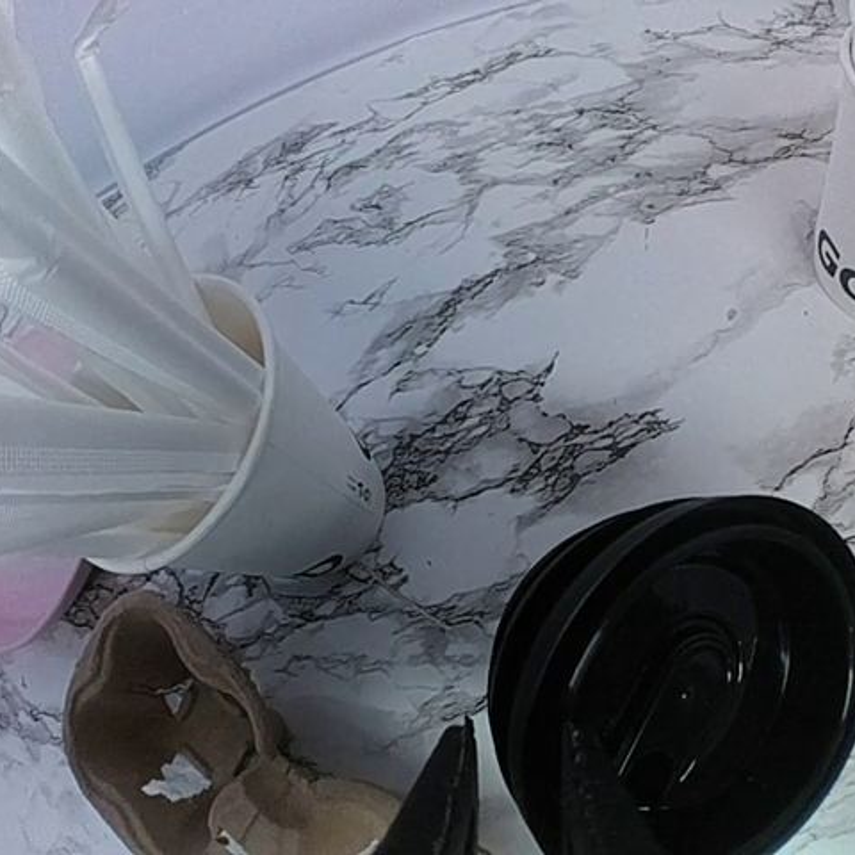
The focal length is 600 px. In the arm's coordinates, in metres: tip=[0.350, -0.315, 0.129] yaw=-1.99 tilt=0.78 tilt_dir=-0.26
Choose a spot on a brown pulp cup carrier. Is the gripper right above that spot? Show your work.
Brown pulp cup carrier: at (166, 749)
Where the gripper would land: (520, 751)
Gap right in the picture ≈ -0.181 m
Gap up in the picture ≈ -0.038 m
Picture right, in the arm's axes = (cos(yaw), sin(yaw)) = (cos(-1.99), sin(-1.99)) = (-0.407, -0.913)
Picture up, in the arm's axes = (-sin(yaw), cos(yaw)) = (0.913, -0.407)
Move = gap right × picture right + gap up × picture up = -0.181 × (-0.407, -0.913) + (-0.038) × (0.913, -0.407) = (0.039, 0.181) m
New position = tip + move = (0.350, -0.315) + (0.039, 0.181) = (0.389, -0.134) m
Length of the move = √(0.039² + 0.181²) = 0.185 m
Lined up (within 0.02 m)? 0.185 ≥ 0.02, so no
